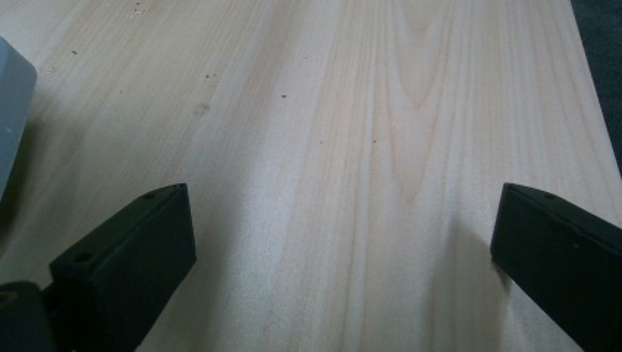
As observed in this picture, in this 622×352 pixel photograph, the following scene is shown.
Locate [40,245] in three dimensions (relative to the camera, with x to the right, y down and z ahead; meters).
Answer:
(-0.084, 0.021, 0.098)

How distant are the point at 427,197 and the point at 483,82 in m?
0.062

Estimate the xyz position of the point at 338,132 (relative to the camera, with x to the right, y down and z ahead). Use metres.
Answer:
(0.010, -0.016, 0.119)

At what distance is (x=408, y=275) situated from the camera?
3.76 inches

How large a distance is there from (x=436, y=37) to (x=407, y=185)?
0.079 m

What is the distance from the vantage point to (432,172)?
0.112 metres

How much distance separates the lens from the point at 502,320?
0.090 m

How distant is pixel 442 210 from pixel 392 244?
0.021m

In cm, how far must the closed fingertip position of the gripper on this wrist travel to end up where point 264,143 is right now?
3.3

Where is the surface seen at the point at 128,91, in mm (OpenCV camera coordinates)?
(-73, -34, 127)

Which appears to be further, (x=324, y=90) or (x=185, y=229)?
(x=324, y=90)

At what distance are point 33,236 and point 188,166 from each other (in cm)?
5.1

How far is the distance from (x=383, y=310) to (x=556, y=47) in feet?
0.465

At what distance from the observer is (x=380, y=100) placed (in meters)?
0.127

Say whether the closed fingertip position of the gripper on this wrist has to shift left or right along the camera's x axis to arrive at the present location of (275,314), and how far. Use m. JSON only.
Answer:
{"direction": "left", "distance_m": 0.020}

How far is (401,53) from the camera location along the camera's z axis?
13.9 centimetres

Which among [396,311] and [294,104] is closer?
[396,311]

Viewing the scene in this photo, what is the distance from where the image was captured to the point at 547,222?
72mm

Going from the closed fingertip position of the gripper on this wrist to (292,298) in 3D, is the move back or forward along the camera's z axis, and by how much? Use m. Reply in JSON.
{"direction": "back", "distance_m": 0.022}

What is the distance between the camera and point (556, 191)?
0.359ft

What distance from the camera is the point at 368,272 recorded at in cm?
9.6

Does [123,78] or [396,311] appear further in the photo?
[123,78]

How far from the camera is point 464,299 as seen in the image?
0.303 ft

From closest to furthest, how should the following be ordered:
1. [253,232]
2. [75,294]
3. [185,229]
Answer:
1. [75,294]
2. [185,229]
3. [253,232]

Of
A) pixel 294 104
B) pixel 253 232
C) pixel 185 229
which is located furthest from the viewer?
pixel 294 104

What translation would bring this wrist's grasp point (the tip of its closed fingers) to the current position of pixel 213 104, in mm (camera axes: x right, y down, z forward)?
(-48, -35, 11)
